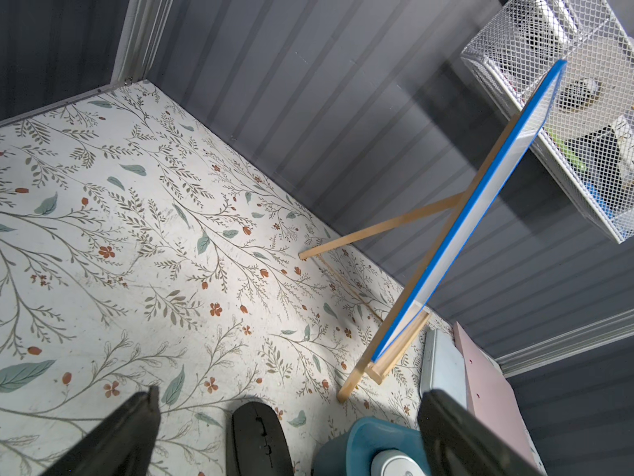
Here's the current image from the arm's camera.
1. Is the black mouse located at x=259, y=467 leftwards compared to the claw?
Yes
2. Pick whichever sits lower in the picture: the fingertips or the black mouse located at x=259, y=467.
The black mouse located at x=259, y=467
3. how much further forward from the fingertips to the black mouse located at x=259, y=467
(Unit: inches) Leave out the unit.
2.7
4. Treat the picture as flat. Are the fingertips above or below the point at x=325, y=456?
Above
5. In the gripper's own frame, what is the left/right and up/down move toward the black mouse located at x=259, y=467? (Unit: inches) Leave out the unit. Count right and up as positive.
[-0.8, -6.9]
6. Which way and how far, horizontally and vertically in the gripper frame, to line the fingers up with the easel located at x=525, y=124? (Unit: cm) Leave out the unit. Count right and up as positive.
[18.3, 7.1]
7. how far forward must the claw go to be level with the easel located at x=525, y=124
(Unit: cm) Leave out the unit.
16.4
